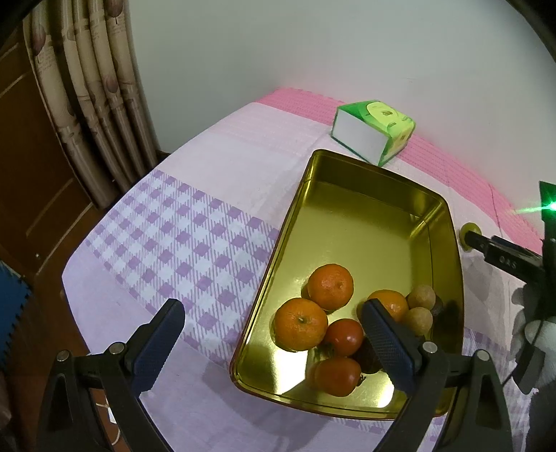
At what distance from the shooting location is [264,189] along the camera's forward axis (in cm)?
25.5

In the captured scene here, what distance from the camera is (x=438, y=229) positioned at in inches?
8.42

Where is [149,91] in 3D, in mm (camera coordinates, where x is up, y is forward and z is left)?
(578, 693, 535)

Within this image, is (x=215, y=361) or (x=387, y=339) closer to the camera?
(x=387, y=339)

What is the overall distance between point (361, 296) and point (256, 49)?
585 mm

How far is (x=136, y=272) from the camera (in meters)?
0.183

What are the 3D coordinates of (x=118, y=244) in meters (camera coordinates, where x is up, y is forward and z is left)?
(-0.018, 0.198, 0.176)

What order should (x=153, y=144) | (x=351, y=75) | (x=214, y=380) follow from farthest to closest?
(x=153, y=144), (x=351, y=75), (x=214, y=380)

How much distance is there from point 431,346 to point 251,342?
135 mm

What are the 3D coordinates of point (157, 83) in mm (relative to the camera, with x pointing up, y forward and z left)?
(571, 644, 467)

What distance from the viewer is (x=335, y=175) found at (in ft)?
0.823

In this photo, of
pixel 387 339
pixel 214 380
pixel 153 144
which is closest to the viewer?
pixel 387 339

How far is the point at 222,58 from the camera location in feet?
1.584

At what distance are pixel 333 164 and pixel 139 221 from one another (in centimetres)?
23.0

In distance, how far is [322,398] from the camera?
133 millimetres

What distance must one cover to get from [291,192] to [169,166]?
17.0 cm

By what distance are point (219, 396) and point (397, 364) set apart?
0.138 m

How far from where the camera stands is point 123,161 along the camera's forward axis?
796 millimetres

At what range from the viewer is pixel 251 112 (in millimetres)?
374

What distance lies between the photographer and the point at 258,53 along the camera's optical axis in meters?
0.439

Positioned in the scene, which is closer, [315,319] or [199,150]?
[315,319]

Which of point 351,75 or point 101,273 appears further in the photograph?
point 351,75

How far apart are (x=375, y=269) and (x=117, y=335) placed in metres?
0.259
